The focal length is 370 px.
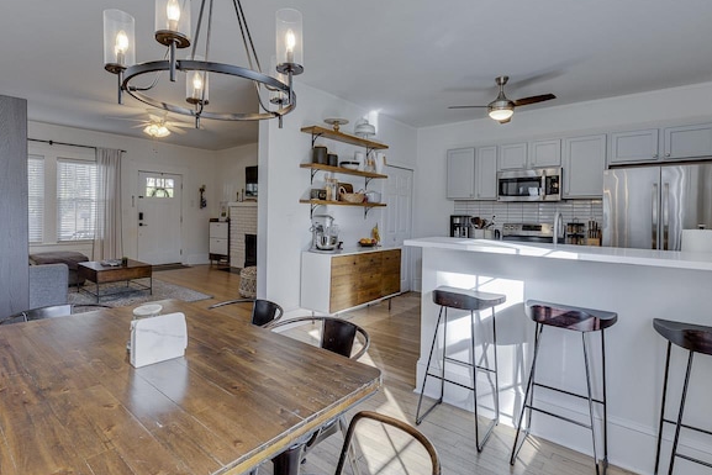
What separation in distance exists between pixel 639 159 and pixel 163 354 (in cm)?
514

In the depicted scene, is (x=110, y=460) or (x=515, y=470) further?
(x=515, y=470)

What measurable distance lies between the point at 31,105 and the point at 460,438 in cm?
694

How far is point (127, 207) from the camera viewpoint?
24.4ft

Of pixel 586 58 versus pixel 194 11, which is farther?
pixel 586 58

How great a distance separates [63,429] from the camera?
0.93 meters

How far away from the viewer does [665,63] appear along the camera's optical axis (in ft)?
11.8

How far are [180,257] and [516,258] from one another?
7.85 meters

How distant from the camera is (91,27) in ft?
10.2

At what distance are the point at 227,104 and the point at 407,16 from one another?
10.7 feet

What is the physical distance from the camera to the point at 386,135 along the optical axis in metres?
5.68

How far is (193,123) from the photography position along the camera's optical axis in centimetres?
585

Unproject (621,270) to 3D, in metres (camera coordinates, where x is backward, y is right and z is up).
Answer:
(-2.02, 1.44, -0.18)

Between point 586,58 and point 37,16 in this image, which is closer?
point 37,16

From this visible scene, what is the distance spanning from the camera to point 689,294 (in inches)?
73.4

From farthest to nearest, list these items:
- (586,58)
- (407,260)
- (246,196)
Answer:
1. (246,196)
2. (407,260)
3. (586,58)

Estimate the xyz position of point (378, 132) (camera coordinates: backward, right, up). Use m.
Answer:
(-5.49, 0.33, 1.56)

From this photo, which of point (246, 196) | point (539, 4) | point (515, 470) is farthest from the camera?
point (246, 196)

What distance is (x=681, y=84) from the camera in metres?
4.14

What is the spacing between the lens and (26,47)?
349 centimetres

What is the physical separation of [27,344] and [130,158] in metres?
7.05

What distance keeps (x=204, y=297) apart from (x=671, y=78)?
20.6 ft

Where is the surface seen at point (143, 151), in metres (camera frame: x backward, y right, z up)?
(-7.61, -4.38, 1.78)
